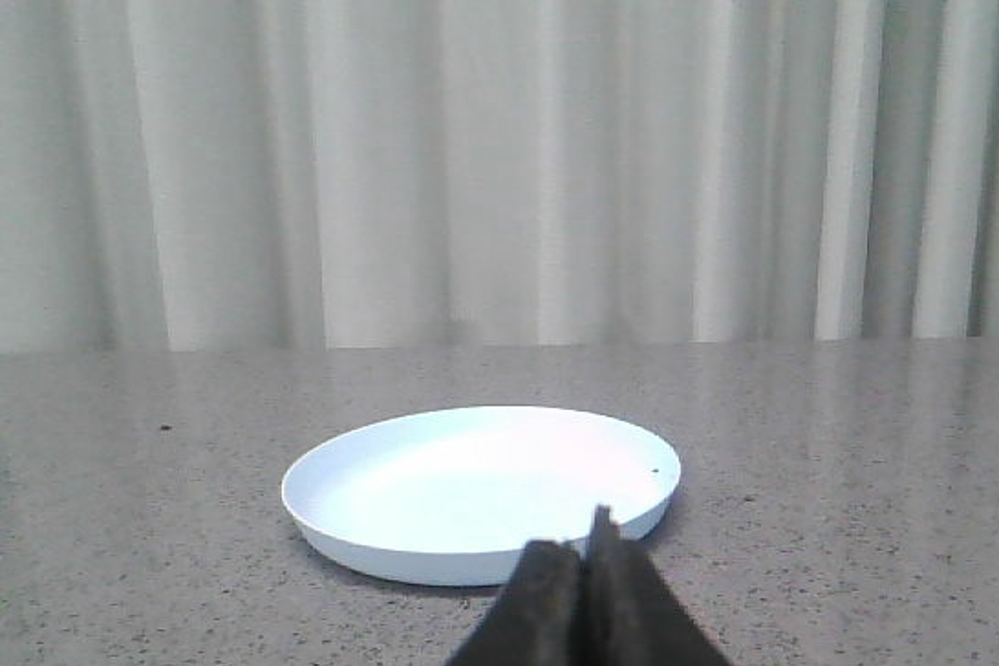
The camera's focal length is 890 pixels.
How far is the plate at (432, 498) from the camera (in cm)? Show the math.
Real size ≈ 17.6 cm
Opposite edges: (282, 495), (670, 495)
Size in pixels = 670 − 282 = 388 px
Depth = focal length × real size / size in pixels = 890 × 17.6 / 388 = 40.4 cm
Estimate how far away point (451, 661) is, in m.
0.09
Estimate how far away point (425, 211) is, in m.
0.74
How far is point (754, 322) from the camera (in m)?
0.77
